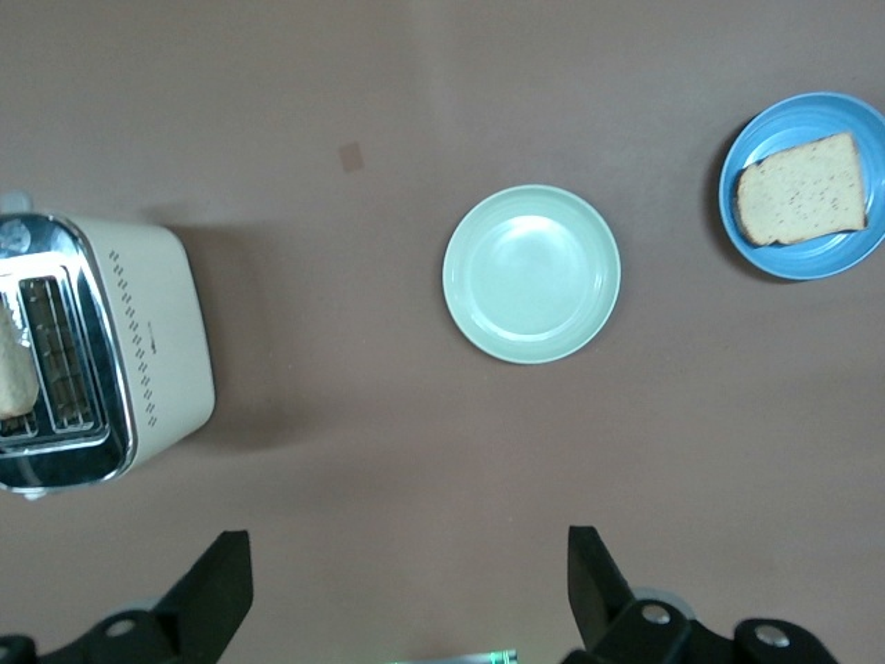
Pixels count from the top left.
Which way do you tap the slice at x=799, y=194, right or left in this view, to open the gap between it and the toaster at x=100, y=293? right
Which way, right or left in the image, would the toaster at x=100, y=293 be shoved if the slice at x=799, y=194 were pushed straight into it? left
